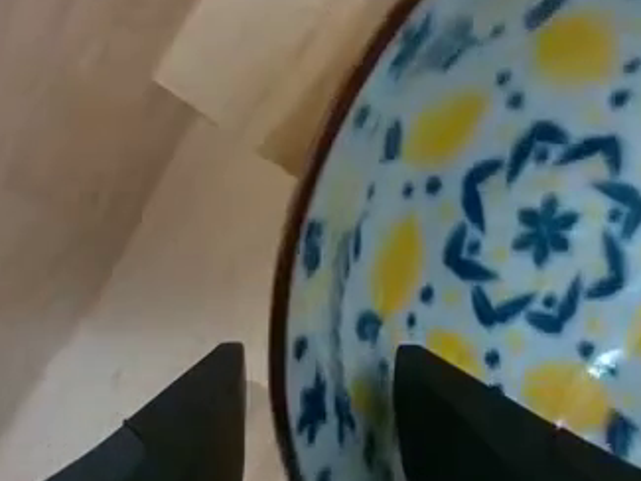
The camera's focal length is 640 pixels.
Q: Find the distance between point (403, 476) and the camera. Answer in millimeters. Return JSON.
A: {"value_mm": 97}
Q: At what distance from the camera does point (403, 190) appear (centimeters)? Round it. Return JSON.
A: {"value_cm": 11}
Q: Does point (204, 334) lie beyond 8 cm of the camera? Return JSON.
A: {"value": true}
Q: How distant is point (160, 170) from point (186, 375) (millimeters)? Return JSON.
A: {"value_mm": 44}
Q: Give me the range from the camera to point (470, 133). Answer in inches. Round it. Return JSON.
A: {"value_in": 4}
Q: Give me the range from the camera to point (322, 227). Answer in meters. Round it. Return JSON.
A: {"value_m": 0.08}
